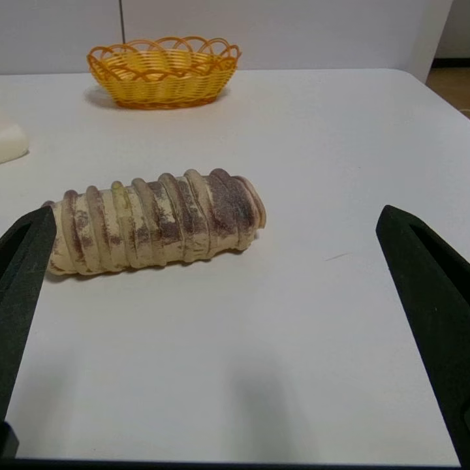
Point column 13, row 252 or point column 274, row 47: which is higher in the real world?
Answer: point column 13, row 252
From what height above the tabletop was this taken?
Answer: 0.192 meters
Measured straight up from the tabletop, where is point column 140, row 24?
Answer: 0.063 meters
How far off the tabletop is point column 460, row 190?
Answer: 0.000 meters
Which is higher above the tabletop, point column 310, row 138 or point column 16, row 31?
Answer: point column 16, row 31
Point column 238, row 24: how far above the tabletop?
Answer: 0.061 meters
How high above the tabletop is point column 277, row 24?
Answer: 0.060 meters
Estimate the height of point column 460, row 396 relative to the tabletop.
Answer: 0.118 meters
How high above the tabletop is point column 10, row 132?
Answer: 0.026 meters
